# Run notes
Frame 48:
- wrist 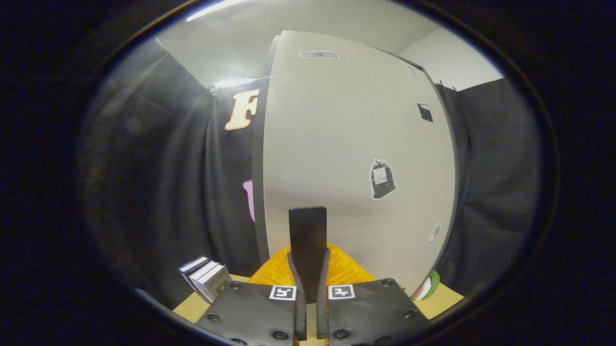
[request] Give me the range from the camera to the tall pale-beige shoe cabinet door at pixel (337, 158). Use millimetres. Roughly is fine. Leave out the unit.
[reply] 169
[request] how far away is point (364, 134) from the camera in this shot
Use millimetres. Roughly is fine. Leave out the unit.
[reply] 172
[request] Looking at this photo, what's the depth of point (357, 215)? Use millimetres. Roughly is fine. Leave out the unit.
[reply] 175
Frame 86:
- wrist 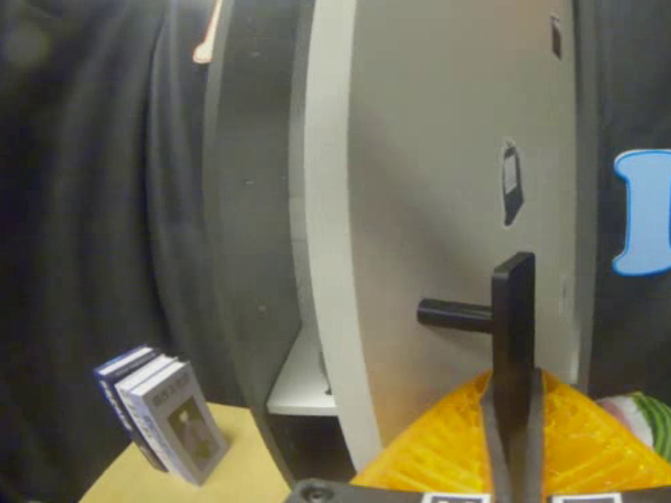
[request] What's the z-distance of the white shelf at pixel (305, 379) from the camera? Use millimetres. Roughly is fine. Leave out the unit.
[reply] 521
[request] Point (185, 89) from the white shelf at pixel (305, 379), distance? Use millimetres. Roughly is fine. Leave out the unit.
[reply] 784
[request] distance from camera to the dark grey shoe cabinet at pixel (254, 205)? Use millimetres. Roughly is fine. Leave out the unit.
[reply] 526
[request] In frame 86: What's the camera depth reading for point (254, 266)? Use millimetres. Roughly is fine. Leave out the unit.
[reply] 516
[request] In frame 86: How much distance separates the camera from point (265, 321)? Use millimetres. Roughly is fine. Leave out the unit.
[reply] 536
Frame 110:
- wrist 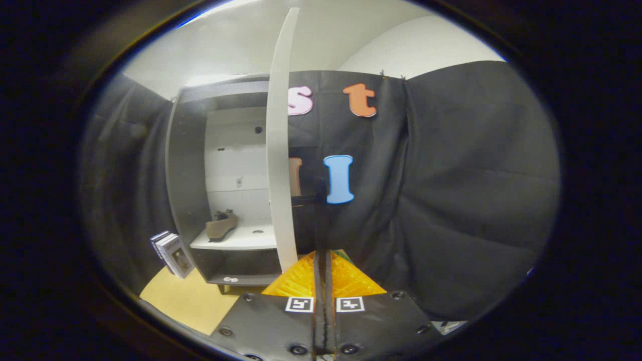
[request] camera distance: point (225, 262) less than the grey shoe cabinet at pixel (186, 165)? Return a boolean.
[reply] false
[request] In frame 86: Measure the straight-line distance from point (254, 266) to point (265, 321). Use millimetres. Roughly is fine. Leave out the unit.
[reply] 78
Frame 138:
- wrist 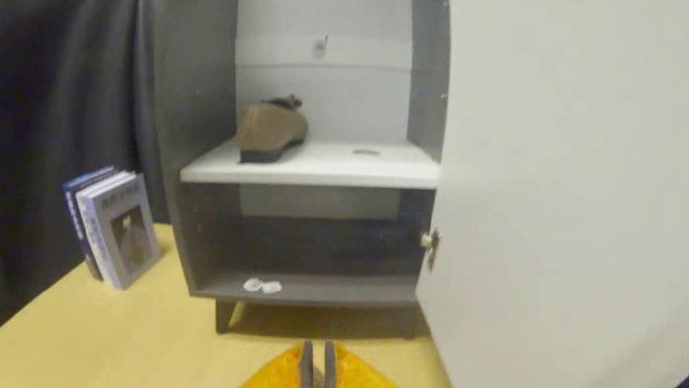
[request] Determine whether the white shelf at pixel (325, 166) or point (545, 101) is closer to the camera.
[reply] point (545, 101)
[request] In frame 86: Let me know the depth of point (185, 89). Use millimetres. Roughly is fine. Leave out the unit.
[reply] 942
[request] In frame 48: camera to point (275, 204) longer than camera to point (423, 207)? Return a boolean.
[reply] false
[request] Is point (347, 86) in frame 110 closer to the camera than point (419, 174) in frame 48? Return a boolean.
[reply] false
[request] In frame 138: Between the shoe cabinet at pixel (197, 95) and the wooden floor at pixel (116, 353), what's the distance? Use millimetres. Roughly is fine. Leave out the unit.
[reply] 493
